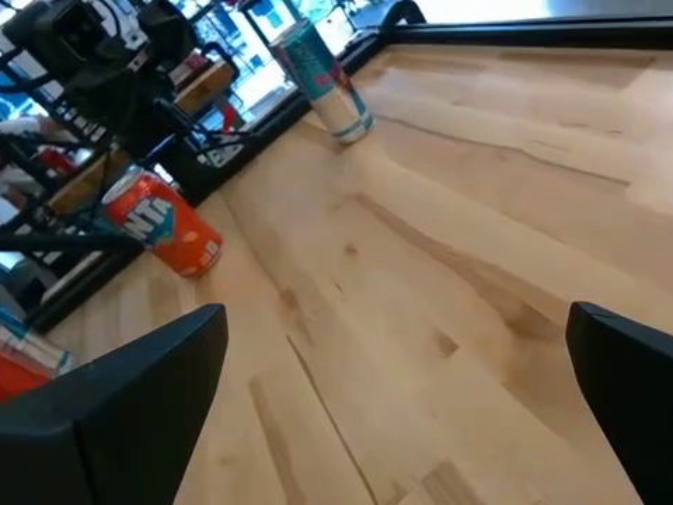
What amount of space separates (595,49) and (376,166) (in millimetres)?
223

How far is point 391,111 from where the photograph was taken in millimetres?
546

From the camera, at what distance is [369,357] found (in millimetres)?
300

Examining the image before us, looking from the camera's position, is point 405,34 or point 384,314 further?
point 405,34

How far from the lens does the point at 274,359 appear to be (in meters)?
0.356

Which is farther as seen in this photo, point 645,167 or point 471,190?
point 471,190

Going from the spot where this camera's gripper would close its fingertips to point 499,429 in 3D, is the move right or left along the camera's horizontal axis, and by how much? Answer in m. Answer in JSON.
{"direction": "right", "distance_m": 0.064}

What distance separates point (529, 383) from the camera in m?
0.228

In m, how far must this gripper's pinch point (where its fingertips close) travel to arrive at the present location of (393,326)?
0.203

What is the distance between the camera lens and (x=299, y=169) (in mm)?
587

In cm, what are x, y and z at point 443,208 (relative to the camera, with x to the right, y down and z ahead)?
(8.6, -3.5, 36.2)

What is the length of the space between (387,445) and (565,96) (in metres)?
0.310

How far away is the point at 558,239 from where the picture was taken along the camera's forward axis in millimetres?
277

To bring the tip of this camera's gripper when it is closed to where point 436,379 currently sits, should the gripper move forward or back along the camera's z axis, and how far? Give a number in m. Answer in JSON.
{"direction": "forward", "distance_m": 0.151}

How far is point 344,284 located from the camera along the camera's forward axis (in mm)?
369

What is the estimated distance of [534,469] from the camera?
199 millimetres

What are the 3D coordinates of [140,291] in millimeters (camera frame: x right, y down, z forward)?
(-255, 51, 611)

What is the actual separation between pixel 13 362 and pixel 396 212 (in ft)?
1.327

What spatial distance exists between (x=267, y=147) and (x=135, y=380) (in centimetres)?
67.9

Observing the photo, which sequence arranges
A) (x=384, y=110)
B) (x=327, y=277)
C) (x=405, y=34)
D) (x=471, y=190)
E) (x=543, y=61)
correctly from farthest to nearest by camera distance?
(x=405, y=34), (x=384, y=110), (x=543, y=61), (x=327, y=277), (x=471, y=190)

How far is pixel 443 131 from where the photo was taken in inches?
17.45

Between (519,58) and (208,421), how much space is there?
0.446 m

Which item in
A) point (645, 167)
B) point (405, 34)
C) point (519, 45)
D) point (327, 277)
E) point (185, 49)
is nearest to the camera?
point (645, 167)

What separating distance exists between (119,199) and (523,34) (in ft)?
1.476

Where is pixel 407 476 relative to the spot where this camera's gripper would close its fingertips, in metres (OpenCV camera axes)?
(0.020, 0.096, 0.123)

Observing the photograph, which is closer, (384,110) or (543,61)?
(543,61)

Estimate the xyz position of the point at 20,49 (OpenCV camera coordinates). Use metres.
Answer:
(-0.337, -0.216, 0.501)
